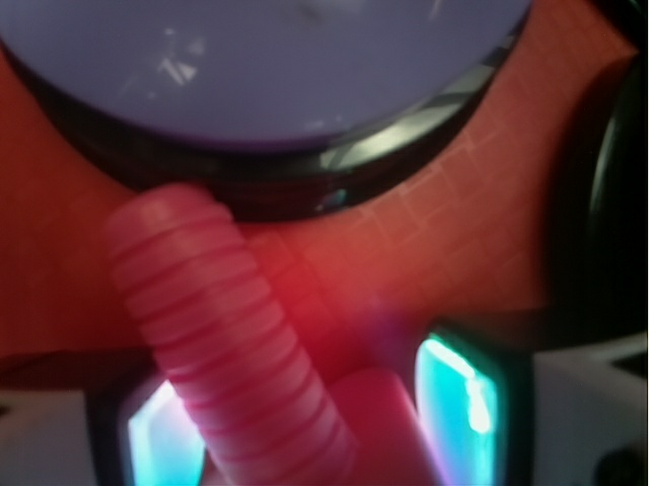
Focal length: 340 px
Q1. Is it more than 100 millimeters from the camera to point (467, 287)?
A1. no

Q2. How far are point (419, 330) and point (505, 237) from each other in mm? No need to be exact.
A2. Roughly 26 millimeters in a straight line.

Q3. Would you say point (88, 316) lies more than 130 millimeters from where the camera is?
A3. no

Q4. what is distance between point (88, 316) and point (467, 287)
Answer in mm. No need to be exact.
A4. They're about 74 millimeters apart.

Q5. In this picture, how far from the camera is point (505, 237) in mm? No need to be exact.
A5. The depth is 66 millimeters.

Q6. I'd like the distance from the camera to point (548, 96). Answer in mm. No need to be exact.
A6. Its depth is about 65 millimeters.

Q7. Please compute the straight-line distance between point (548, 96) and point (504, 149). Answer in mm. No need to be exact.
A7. About 15 millimeters, straight-line.

